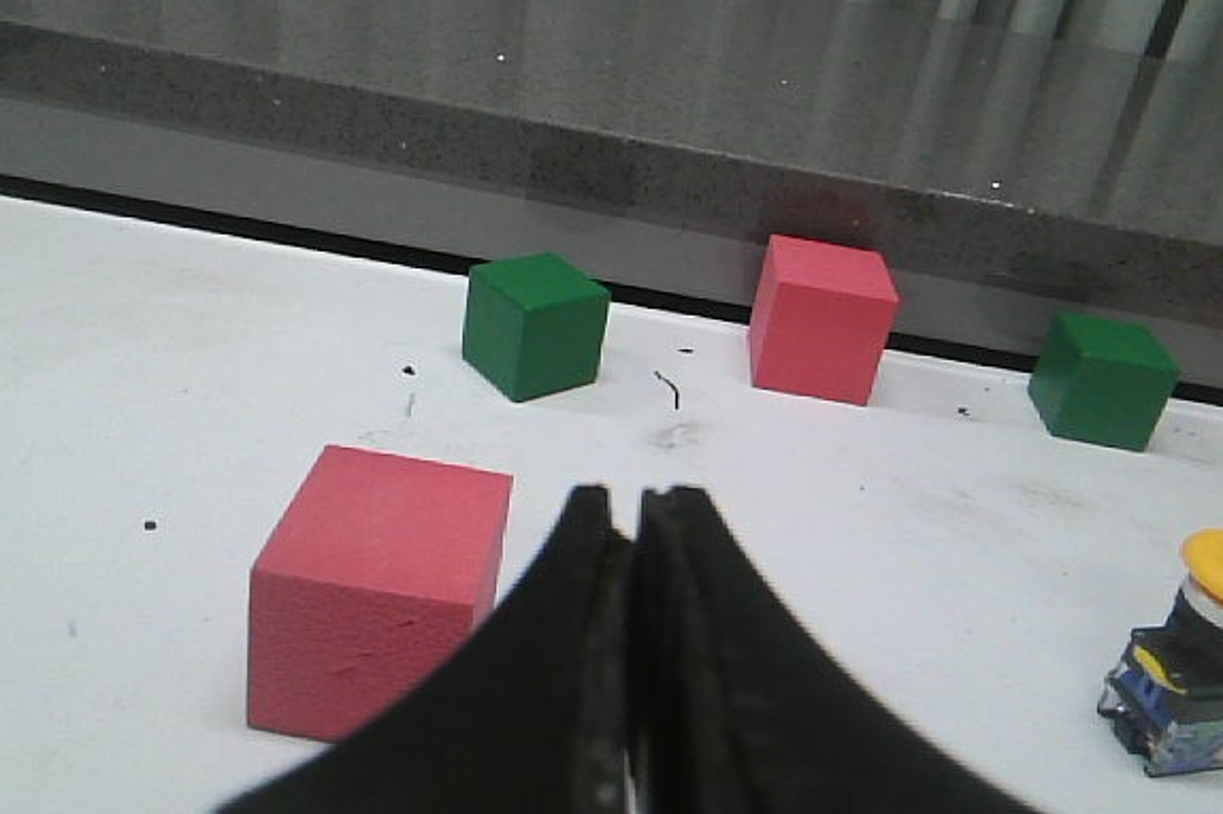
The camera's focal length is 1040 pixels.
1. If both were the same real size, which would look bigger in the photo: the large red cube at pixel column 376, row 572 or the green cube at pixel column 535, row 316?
the large red cube
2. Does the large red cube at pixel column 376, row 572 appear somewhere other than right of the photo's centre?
yes
